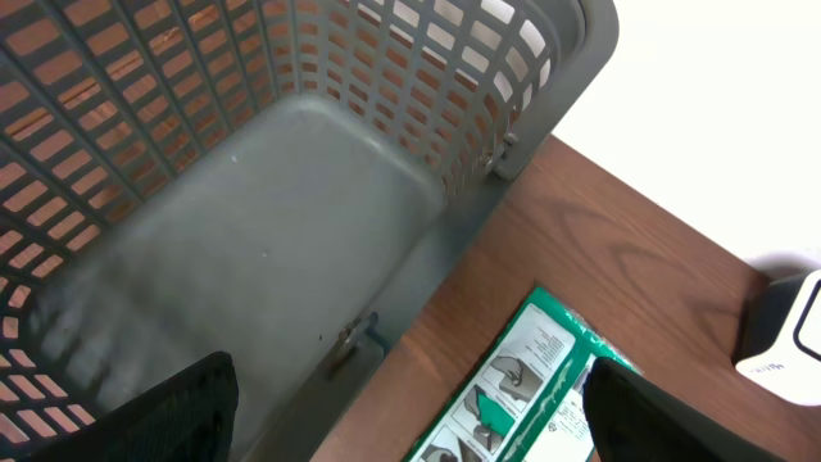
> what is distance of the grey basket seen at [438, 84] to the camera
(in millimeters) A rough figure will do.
373
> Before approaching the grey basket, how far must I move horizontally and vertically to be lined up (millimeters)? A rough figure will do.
right: 21; up: 27
